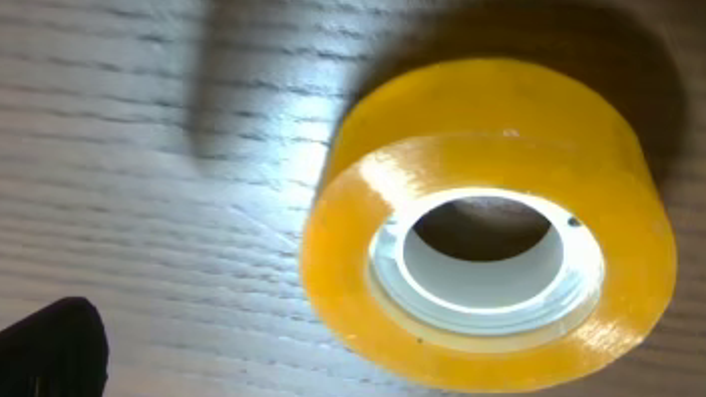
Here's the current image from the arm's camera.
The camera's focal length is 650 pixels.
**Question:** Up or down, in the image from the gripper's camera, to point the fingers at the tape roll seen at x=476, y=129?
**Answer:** up

